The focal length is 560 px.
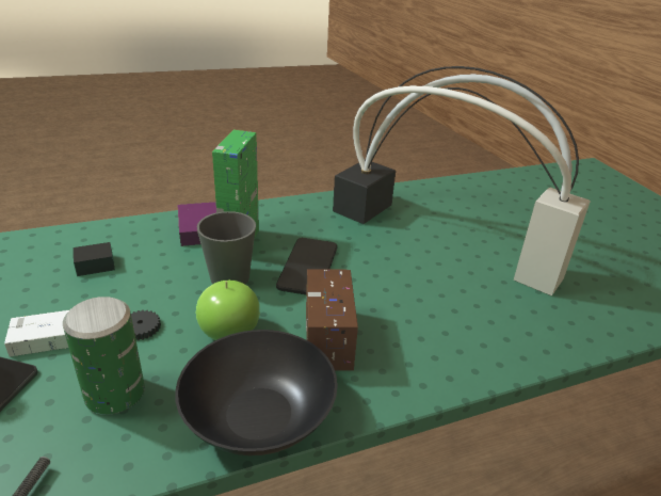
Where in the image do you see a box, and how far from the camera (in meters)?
(332, 316), 0.678 meters

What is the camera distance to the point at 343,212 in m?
1.026

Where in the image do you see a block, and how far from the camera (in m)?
(93, 258), 0.840 m

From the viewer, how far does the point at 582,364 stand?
732mm

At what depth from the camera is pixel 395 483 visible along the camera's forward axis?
1.618 m

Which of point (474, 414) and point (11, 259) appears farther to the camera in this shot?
point (11, 259)

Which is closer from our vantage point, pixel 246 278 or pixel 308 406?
pixel 308 406

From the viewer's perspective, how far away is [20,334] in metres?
0.703

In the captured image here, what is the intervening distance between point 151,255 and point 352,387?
0.411 m

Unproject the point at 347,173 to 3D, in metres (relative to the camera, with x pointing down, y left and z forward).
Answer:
(-0.136, -0.030, 1.007)

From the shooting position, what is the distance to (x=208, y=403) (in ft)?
2.088

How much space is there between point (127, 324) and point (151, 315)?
17.3 centimetres

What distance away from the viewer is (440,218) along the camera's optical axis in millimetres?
1044

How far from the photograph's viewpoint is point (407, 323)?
0.786 m

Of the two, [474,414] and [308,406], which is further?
[474,414]

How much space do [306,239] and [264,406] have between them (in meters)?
0.359

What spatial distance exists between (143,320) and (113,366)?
0.527 ft

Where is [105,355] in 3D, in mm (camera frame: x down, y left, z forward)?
(111, 233, 584)

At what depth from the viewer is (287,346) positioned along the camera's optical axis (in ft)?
2.239

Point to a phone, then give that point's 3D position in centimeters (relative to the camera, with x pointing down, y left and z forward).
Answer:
(305, 259), at (1.9, 4.0, 89.3)
